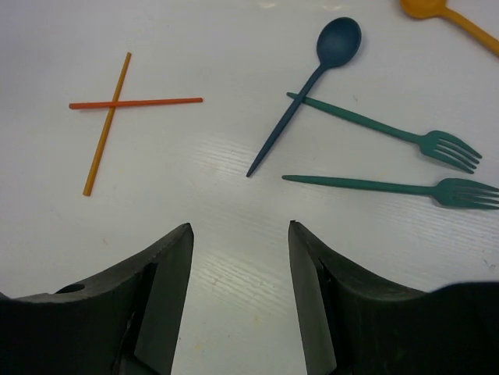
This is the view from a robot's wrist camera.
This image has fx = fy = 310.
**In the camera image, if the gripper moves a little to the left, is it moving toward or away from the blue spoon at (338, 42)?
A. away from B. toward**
A. away from

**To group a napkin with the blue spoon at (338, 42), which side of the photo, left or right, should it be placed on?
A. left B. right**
B. right

